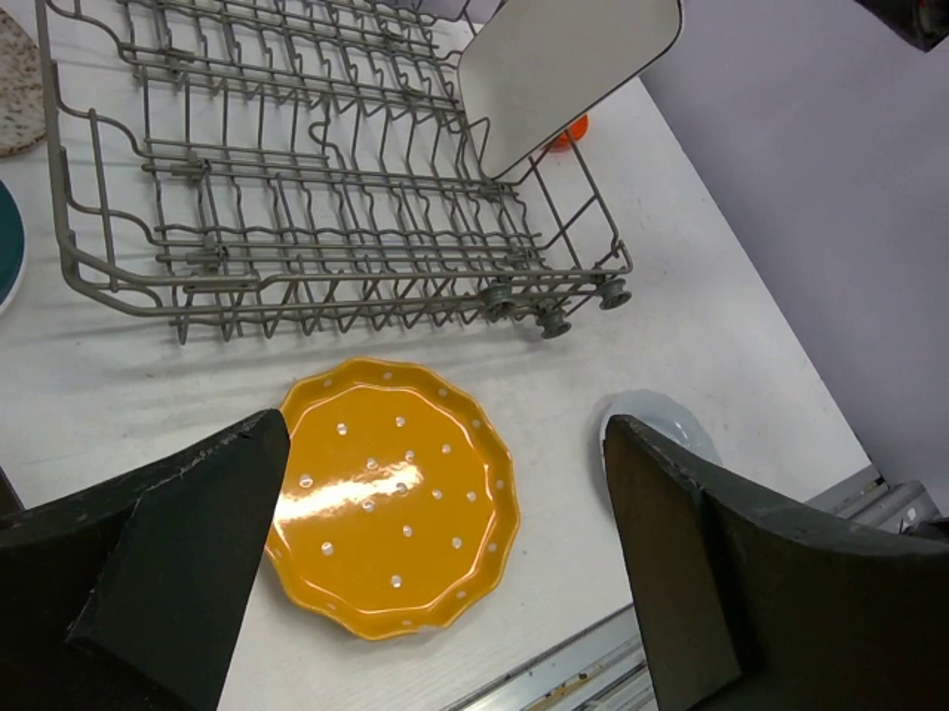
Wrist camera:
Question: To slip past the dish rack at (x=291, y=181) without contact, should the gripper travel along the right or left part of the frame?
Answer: right

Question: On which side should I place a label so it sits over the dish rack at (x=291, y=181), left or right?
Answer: left

